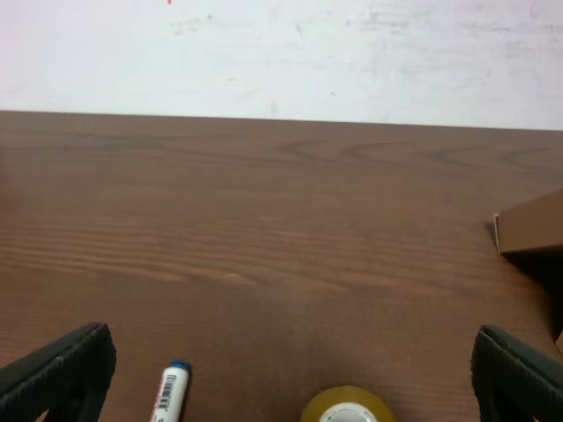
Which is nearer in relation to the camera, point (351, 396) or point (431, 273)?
point (351, 396)

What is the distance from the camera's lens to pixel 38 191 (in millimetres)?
430

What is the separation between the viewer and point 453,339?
269 mm

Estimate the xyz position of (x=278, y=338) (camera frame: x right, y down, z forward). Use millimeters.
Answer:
(-2, 91, 271)

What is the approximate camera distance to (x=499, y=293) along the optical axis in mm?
304

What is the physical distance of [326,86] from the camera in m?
0.529

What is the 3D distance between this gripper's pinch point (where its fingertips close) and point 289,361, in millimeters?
175

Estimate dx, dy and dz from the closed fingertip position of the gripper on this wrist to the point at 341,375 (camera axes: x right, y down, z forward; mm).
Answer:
(39, 74, 152)

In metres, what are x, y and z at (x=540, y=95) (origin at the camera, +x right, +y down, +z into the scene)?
(0.352, -0.157, 0.509)

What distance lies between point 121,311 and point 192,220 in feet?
0.393

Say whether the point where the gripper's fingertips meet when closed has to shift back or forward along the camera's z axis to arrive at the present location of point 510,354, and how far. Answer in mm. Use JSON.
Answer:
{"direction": "back", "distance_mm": 18}

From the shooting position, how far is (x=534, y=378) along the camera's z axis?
2.75 inches

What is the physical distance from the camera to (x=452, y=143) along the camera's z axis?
20.42 inches

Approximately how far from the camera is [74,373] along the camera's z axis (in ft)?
0.274

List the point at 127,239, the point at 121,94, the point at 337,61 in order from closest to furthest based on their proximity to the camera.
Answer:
the point at 127,239 → the point at 337,61 → the point at 121,94

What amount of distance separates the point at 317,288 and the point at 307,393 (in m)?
0.089

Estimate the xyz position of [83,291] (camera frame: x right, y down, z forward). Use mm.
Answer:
(-160, 65, 310)

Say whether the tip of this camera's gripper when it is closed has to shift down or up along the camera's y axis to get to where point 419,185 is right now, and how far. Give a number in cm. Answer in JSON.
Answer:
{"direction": "up", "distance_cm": 6.3}

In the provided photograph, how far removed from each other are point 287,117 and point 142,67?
0.726 ft

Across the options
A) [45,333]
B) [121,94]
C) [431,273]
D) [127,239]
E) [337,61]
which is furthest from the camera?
[121,94]

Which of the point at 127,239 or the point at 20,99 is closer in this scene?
the point at 127,239

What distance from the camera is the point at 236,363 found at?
0.836 ft

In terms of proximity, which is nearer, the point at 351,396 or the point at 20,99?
the point at 351,396

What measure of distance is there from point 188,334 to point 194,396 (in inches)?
1.89

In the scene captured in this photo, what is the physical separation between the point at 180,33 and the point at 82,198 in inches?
10.16

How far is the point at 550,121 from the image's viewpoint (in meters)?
0.529

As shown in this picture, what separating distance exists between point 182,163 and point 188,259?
18.1 cm
